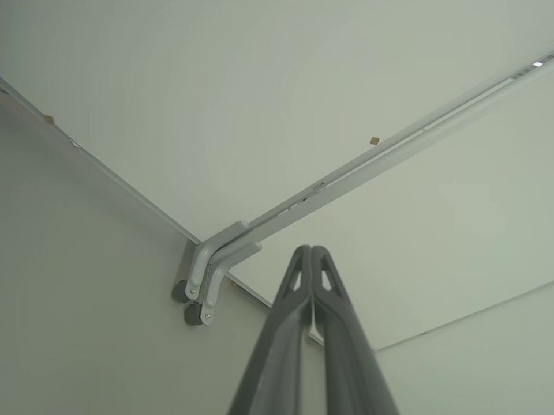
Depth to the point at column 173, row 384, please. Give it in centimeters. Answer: 62.7 cm.
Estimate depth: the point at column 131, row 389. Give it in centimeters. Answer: 56.1 cm.
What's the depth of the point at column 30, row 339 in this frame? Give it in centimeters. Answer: 48.9 cm.
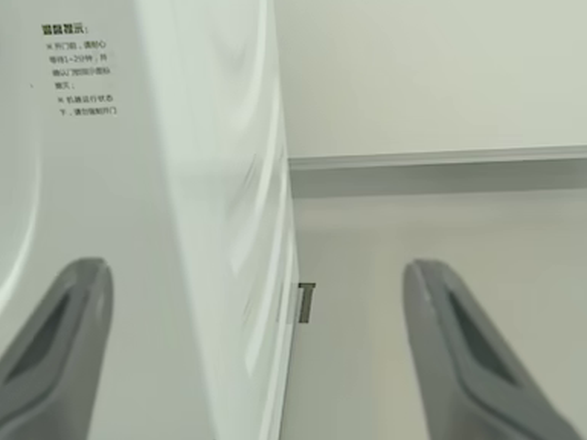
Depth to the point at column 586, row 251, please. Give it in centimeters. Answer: 94.9 cm.
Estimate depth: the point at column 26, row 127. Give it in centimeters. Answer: 35.9 cm.
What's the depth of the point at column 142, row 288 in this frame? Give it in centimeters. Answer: 38.8 cm.
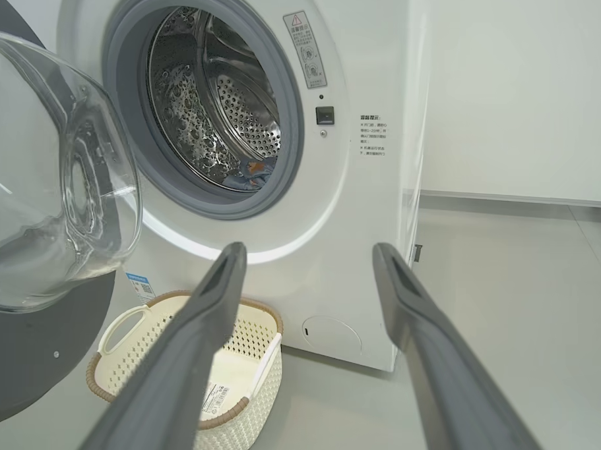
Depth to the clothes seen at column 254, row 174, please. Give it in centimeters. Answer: 59.3 cm.
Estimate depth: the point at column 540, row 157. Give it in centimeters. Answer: 86.3 cm.
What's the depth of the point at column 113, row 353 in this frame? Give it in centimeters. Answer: 51.5 cm.
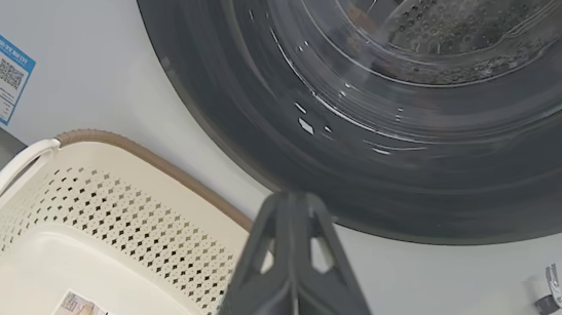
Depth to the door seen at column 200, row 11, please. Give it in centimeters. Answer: 38.4 cm.
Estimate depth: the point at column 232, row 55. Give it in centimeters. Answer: 40.2 cm.
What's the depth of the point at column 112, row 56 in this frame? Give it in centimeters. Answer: 45.3 cm.
